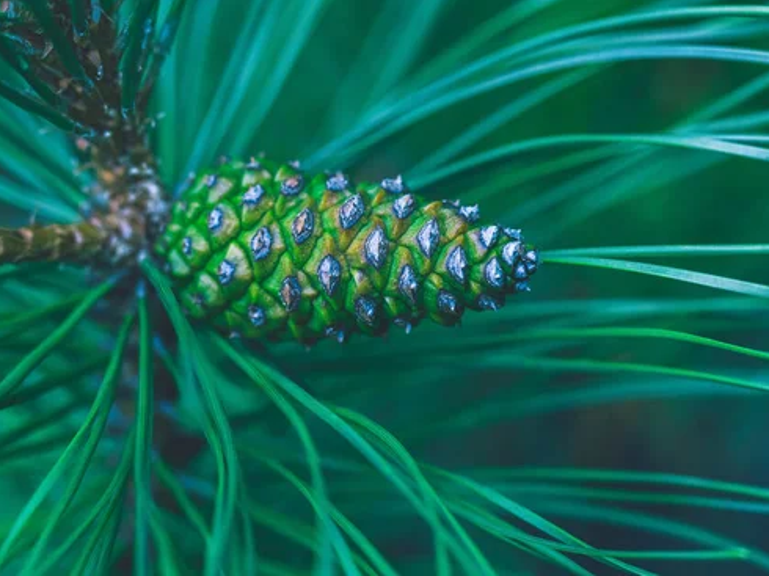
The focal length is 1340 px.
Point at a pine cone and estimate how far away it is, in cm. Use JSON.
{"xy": [333, 255], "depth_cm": 18.8}
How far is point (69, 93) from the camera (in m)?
0.193
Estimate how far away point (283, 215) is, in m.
0.195
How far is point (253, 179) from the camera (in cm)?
20.2
